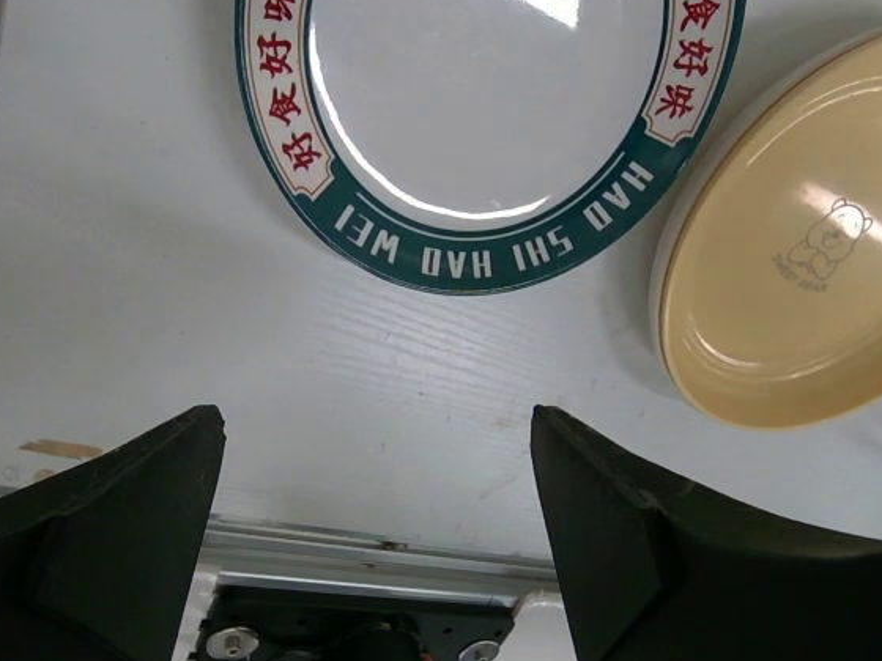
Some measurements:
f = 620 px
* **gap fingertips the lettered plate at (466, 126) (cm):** 13.3
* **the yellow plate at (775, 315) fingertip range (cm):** 27.3
